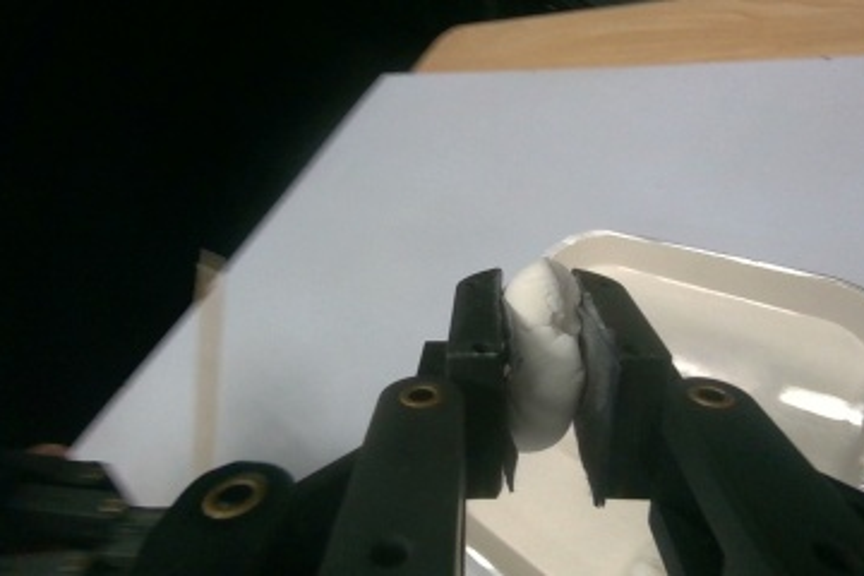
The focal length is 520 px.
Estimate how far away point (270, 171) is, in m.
0.89
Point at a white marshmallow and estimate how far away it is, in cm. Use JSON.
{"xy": [541, 354], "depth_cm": 9.0}
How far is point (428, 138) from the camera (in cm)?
42.2
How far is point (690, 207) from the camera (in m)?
0.26
